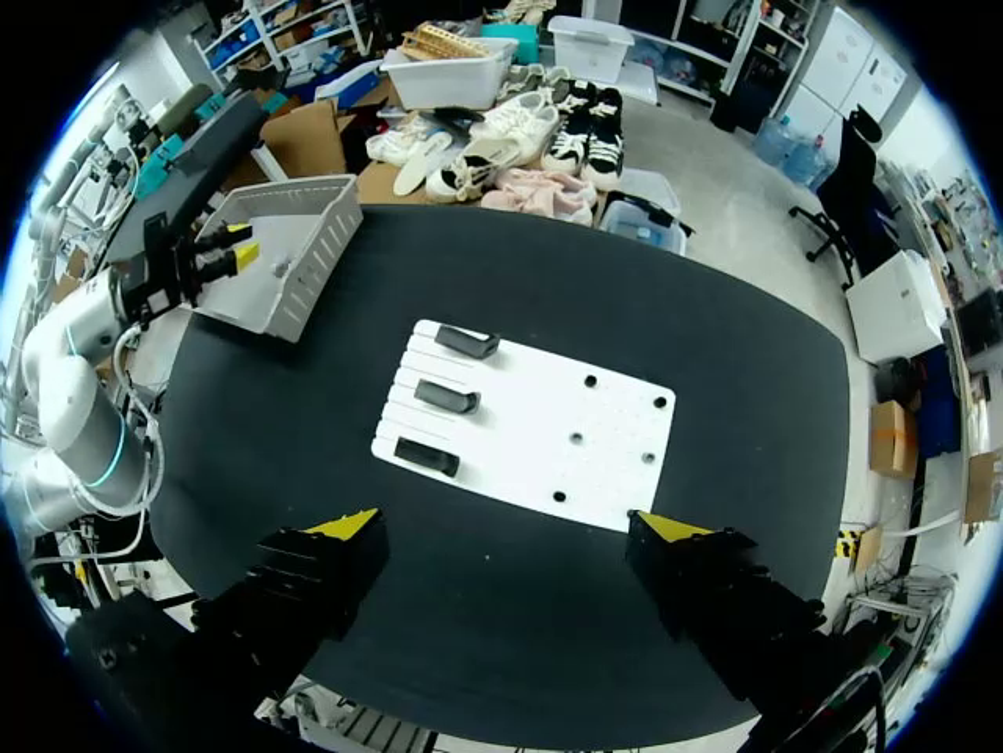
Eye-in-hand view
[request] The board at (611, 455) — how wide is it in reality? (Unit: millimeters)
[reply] About 160 mm, judging by the image.
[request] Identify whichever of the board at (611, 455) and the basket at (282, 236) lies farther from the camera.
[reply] Looks like the basket.
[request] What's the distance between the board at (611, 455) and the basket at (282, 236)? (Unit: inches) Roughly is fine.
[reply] Estimated: 24 in.
